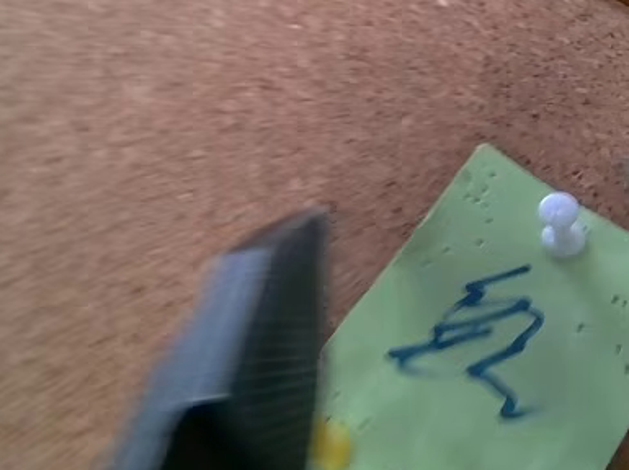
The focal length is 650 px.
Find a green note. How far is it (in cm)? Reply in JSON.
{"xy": [517, 400], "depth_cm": 11.9}
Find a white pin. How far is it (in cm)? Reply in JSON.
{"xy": [562, 237], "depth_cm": 12.7}
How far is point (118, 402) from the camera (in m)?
0.12
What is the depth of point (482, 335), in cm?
12.4
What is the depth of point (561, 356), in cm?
12.2
